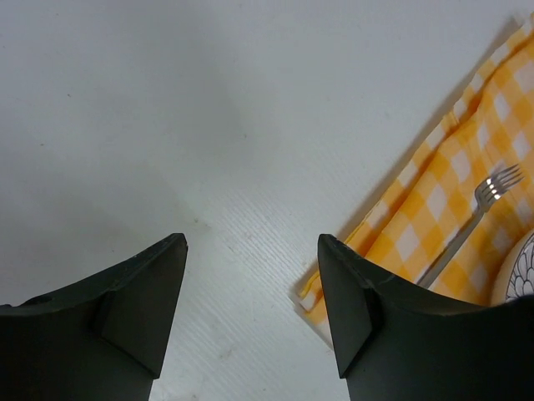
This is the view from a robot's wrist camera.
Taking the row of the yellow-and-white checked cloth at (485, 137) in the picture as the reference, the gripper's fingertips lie below it.
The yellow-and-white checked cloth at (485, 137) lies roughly 29.0 centimeters from the fingertips.
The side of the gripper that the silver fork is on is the right.
